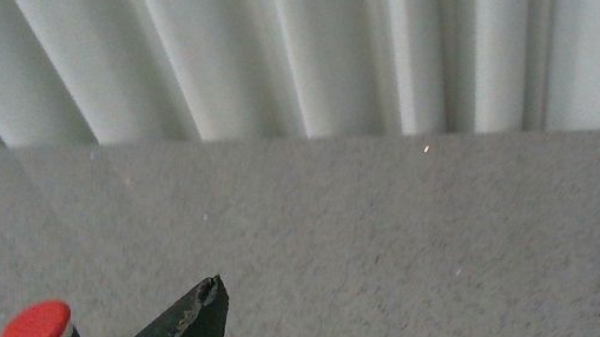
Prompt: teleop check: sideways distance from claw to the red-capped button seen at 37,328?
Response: 20.1 cm left

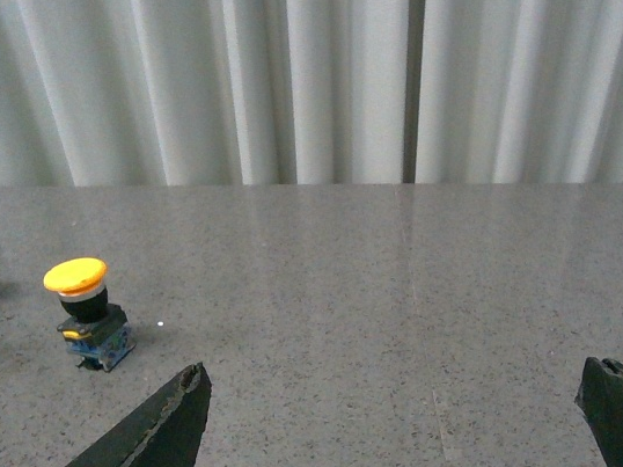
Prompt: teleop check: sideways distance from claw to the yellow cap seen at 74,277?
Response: 18.9 cm left

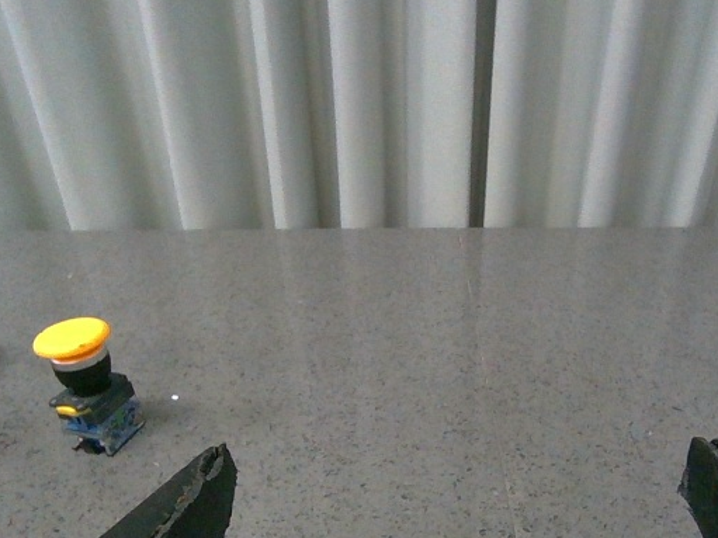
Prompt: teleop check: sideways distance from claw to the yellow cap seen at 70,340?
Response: 18.9 cm left

